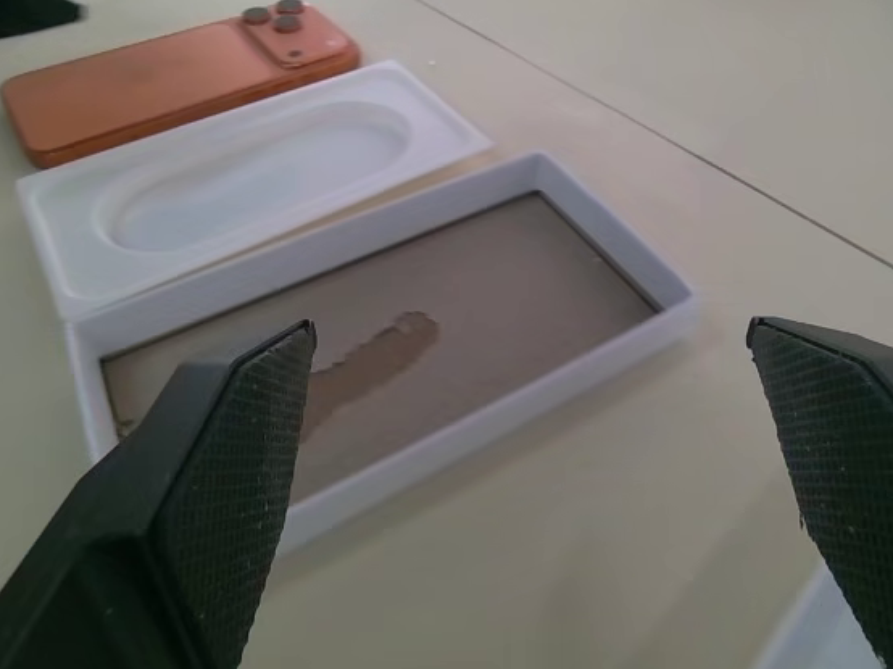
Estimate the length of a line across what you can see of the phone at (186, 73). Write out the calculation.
True span ~ 16.1 cm
Opposite edges: (15, 127), (335, 27)
Span in the image = sqrt((335 - 15)**2 + (127 - 27)**2) = 335 px
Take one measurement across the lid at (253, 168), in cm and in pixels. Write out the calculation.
True span ~ 18.4 cm
Opposite edges: (39, 252), (437, 98)
Span in the image = sqrt((437 - 39)**2 + (252 - 98)**2) = 427 px
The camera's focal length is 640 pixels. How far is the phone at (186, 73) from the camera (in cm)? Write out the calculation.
Depth = focal length * true span / span in the image = 640 * 16.1 / 335 = 30.8 cm
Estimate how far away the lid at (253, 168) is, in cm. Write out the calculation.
Depth = focal length * true span / span in the image = 640 * 18.4 / 427 = 27.6 cm
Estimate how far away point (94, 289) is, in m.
0.228
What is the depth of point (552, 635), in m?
0.154
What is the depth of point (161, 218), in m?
0.266
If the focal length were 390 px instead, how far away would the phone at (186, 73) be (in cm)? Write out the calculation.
Depth = focal length * true span / span in the image = 390 * 16.1 / 335 = 18.7 cm
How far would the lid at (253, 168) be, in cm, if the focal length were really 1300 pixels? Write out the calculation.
Depth = focal length * true span / span in the image = 1300 * 18.4 / 427 = 56.0 cm
